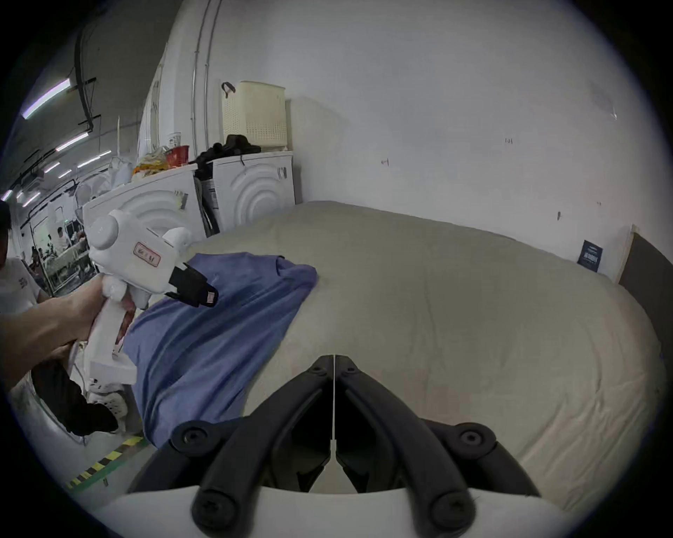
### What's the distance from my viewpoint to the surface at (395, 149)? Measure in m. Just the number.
0.903

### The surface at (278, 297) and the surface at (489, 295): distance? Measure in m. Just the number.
0.449

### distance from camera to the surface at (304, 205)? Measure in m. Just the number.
1.136

